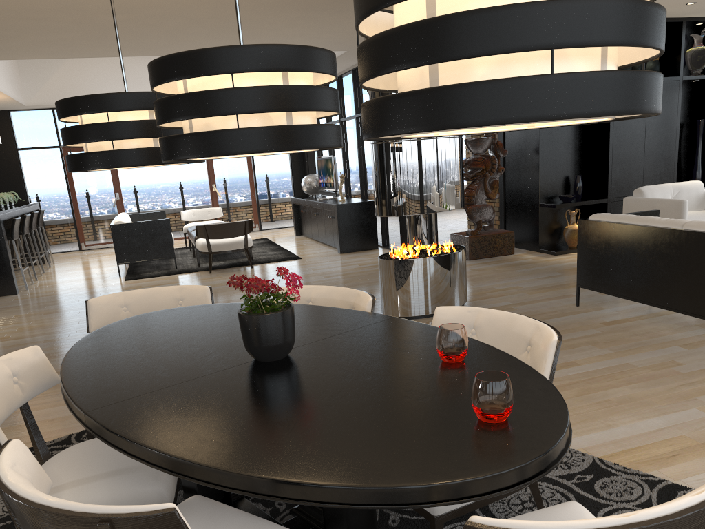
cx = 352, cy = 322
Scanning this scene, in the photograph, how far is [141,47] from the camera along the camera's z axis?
6.72 m

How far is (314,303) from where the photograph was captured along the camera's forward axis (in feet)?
9.58

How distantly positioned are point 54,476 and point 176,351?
1.88 ft

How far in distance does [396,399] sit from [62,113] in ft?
5.51

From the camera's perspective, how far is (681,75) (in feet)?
25.1

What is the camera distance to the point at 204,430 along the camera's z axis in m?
1.49

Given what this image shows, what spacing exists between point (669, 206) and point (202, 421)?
5.90 meters

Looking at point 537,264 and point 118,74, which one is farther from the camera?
point 118,74

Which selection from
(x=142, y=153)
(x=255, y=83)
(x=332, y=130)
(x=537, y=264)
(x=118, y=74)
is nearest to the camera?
(x=255, y=83)

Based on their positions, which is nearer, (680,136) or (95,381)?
(95,381)

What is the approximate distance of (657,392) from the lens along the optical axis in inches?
133

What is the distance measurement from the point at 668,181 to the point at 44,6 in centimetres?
734

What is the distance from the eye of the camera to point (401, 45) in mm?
954

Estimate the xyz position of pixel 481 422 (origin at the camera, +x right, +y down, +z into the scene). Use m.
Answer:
(0.30, 0.23, 1.42)

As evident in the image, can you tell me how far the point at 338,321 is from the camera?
240cm

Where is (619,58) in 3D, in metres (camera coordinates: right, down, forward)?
(0.53, -0.52, 1.20)

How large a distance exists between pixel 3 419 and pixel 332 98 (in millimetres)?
1502

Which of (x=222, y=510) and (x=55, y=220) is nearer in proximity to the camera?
(x=222, y=510)

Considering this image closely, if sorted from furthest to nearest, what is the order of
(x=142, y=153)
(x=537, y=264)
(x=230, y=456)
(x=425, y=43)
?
(x=537, y=264)
(x=142, y=153)
(x=230, y=456)
(x=425, y=43)

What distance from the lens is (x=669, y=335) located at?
431cm

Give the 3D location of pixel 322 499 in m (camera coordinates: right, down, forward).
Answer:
(-0.06, 0.35, 1.21)

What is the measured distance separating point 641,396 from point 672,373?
434mm

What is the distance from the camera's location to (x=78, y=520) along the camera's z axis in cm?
111
